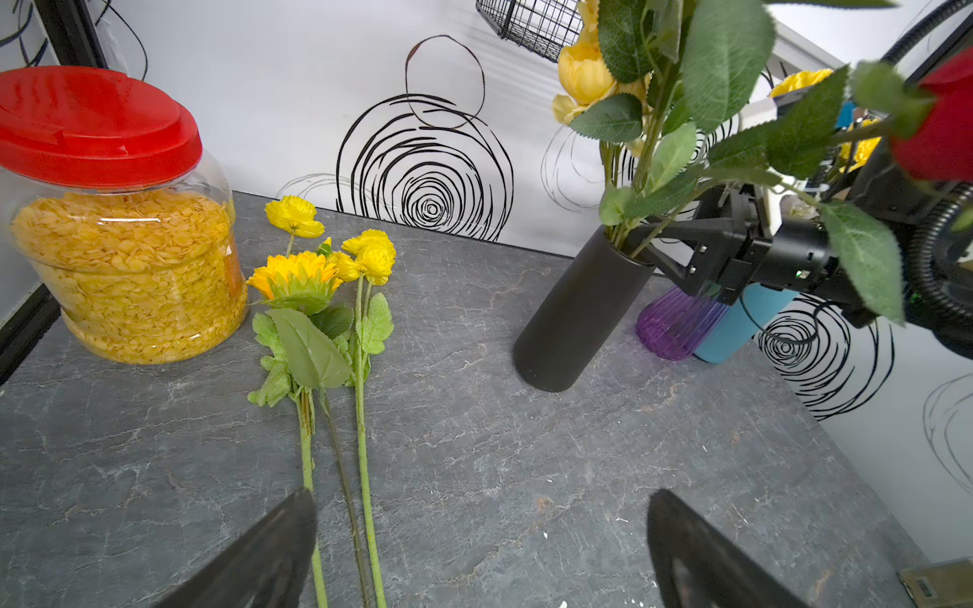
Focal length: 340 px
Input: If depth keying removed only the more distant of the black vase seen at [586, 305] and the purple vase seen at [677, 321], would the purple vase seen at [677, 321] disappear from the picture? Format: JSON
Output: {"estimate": "yes"}
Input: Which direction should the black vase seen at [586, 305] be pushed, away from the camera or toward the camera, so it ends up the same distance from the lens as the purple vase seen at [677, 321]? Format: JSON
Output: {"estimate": "away from the camera"}
